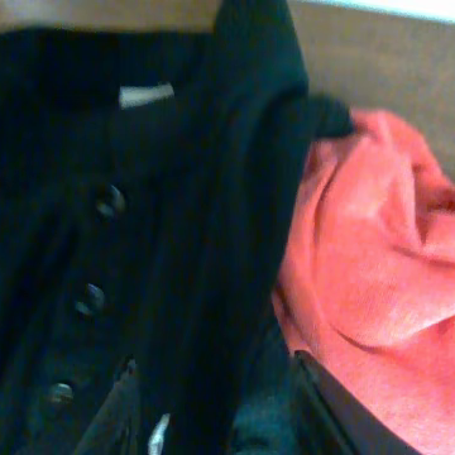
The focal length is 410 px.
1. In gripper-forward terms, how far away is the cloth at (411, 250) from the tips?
5.4cm.
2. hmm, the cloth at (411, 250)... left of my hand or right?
Right.
